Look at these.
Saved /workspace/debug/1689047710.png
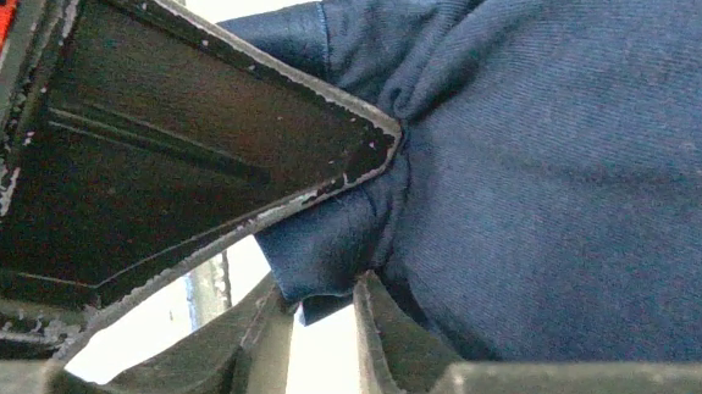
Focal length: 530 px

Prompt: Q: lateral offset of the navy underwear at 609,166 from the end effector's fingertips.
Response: 49 millimetres to the right

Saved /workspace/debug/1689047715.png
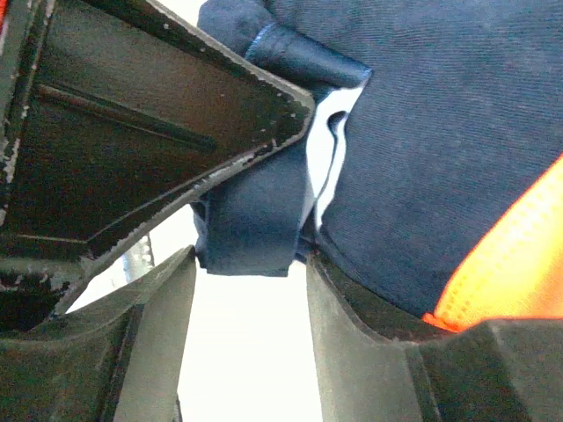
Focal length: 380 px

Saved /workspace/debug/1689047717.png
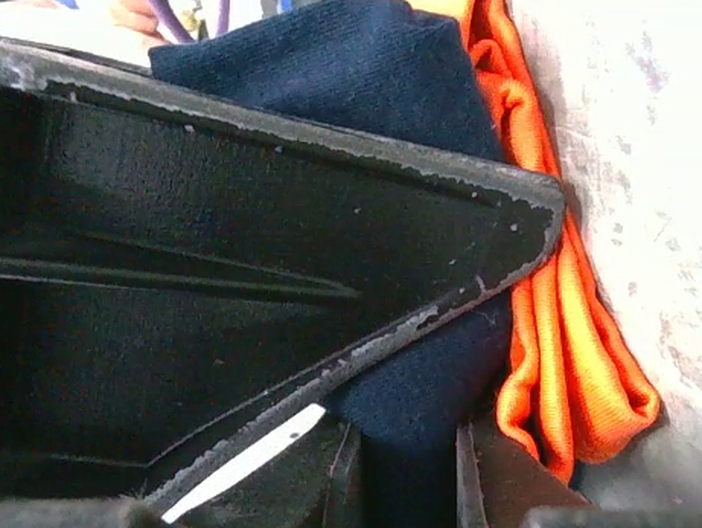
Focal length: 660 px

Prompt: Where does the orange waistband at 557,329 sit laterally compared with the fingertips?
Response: 25 millimetres to the right

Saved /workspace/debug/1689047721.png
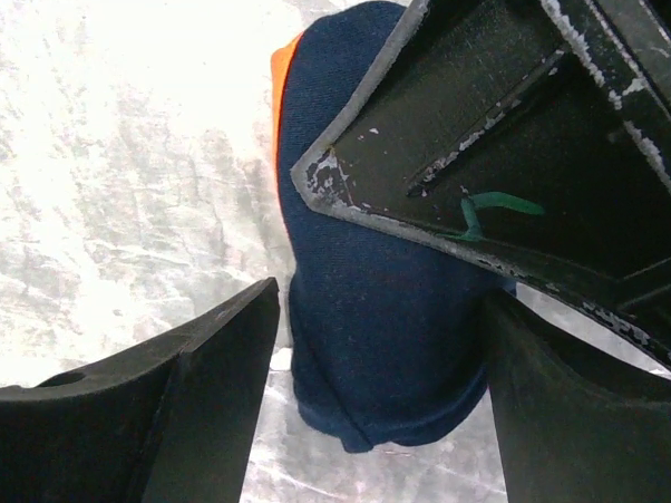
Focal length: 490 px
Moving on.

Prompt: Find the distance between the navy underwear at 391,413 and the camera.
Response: ~121 millimetres

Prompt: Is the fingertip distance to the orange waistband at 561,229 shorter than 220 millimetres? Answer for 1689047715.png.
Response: Yep

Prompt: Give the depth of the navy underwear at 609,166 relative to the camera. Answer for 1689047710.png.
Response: ~85 millimetres

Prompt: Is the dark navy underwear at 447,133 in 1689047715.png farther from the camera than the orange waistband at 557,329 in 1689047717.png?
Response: Nope

